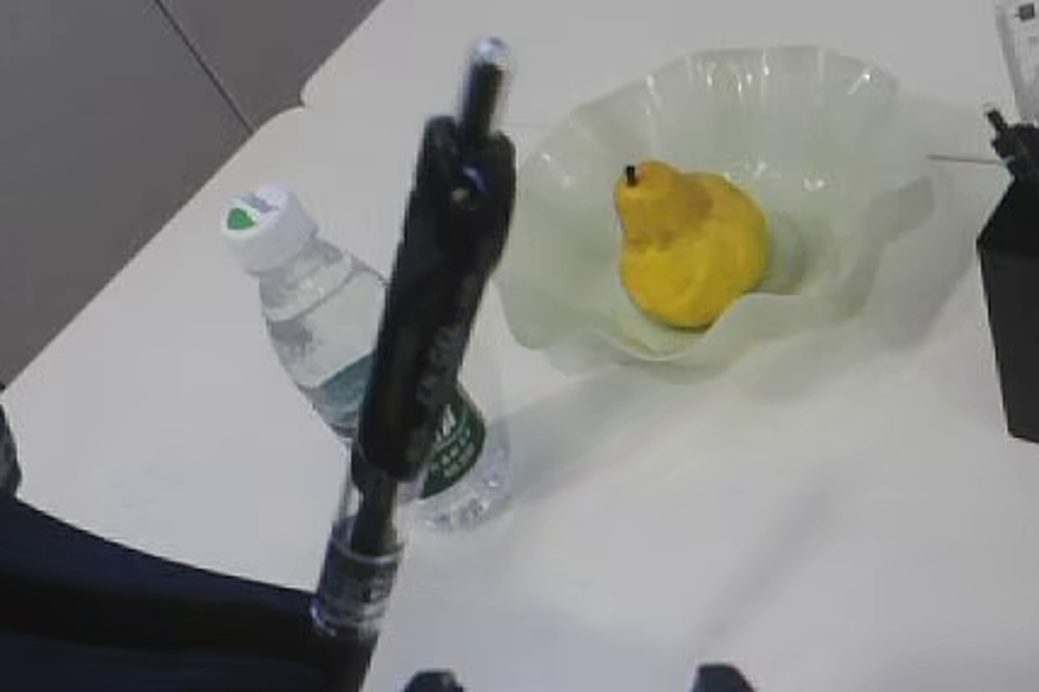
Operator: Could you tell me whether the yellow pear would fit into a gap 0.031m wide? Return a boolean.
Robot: False
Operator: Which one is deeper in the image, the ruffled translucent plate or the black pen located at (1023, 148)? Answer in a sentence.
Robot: Of the black pen located at (1023, 148) and the ruffled translucent plate, the one with the larger depth is the ruffled translucent plate.
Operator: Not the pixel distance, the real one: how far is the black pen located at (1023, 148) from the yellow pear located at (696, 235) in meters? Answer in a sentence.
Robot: The direct distance between the black pen located at (1023, 148) and the yellow pear located at (696, 235) works out to 0.165m.
